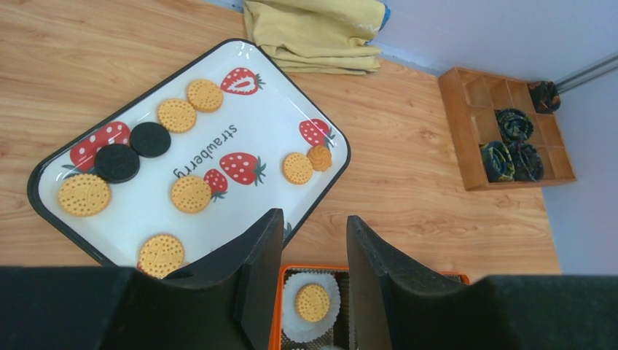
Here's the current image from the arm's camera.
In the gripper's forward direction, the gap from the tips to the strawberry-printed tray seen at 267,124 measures 28.5 cm.
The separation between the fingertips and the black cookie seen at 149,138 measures 32.1 cm.
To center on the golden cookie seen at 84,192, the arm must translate left.
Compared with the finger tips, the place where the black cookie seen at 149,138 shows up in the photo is higher.
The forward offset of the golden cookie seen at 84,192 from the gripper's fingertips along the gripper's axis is 12.0 cm.
